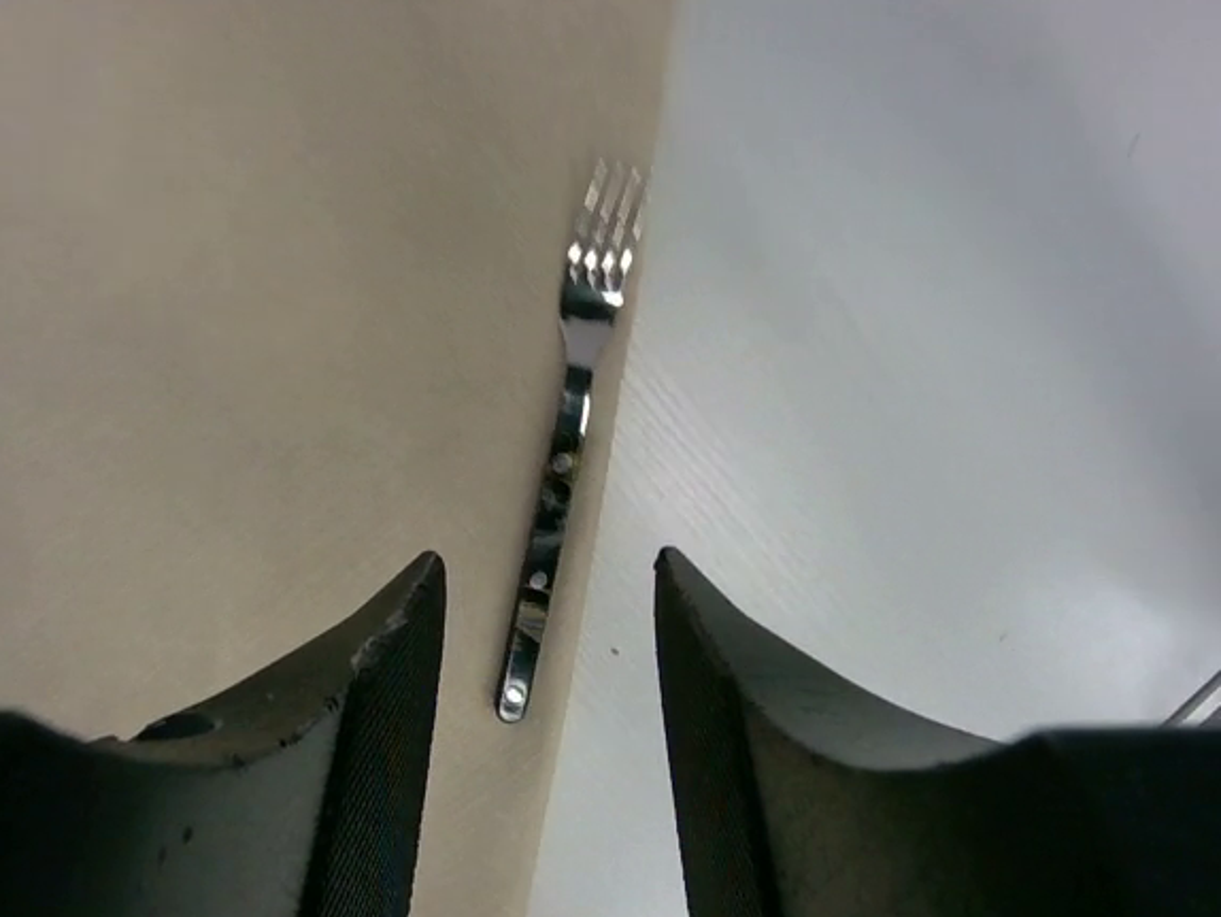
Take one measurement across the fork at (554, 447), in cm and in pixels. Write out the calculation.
Physical size ≈ 22.6 cm
Edges: (495, 699), (622, 165)
Size in pixels = √((622 - 495)² + (699 - 165)²) = 549 px
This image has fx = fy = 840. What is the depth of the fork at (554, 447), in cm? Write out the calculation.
Depth = focal length × physical size / size in pixels = 840 × 22.6 / 549 = 34.6 cm
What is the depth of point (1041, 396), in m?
0.388
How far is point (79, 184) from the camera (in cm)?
30.6
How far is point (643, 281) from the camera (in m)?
0.348
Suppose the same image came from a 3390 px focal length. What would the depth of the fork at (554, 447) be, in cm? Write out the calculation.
Depth = focal length × physical size / size in pixels = 3390 × 22.6 / 549 = 139.6 cm
